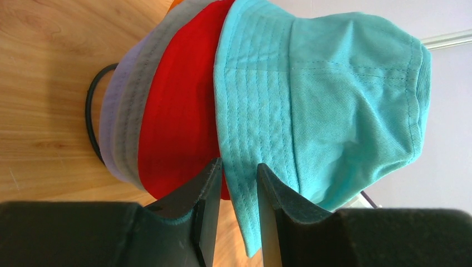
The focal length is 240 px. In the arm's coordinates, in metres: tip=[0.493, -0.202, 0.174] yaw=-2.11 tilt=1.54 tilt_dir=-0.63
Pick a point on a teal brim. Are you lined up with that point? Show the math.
Teal brim: pixel (245, 183)
Spot straight below the gripper: (239, 165)
Gap right in the picture ≈ 0.000 m
Gap up in the picture ≈ -0.013 m
Picture right, in the arm's axes = (cos(yaw), sin(yaw)) = (cos(-2.11), sin(-2.11)) = (-0.513, -0.858)
Picture up, in the arm's axes = (-sin(yaw), cos(yaw)) = (0.858, -0.513)
Move = gap right × picture right + gap up × picture up = 0.000 × (-0.513, -0.858) + (-0.013) × (0.858, -0.513) = (-0.011, 0.007) m
Target = tip + move = (0.493, -0.202) + (-0.011, 0.007) = (0.482, -0.195) m
Length of the move = √((-0.011)² + 0.007²) = 0.013 m
Lined up (within 0.02 m)? 0.013 < 0.02, so yes
